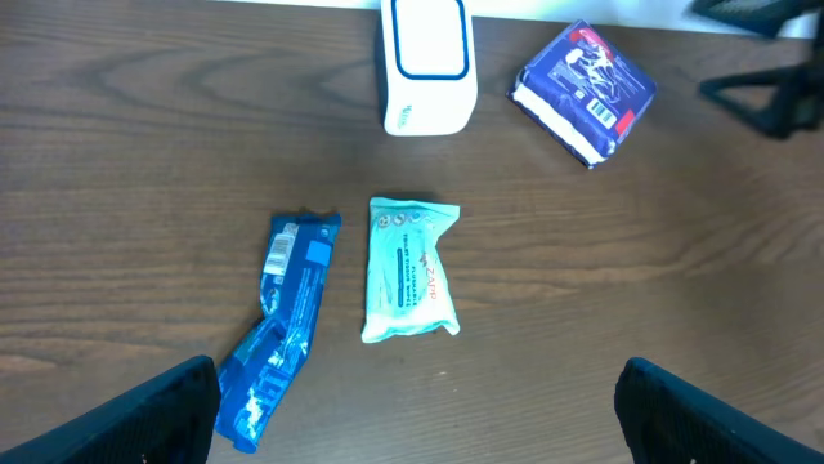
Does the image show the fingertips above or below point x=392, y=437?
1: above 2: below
1: above
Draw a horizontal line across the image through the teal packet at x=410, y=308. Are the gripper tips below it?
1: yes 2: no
1: yes
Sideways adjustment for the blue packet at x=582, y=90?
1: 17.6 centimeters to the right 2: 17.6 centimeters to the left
1: 17.6 centimeters to the right
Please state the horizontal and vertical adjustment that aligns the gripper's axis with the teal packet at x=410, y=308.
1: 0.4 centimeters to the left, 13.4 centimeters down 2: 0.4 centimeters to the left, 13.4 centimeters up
1: 0.4 centimeters to the left, 13.4 centimeters down
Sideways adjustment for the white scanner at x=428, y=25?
1.1 centimeters to the right
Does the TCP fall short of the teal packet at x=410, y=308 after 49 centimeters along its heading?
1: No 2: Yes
1: No
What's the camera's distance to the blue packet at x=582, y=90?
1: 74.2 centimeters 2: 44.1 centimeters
2: 44.1 centimeters
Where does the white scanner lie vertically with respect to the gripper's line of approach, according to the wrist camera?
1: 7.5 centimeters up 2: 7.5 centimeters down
1: 7.5 centimeters up
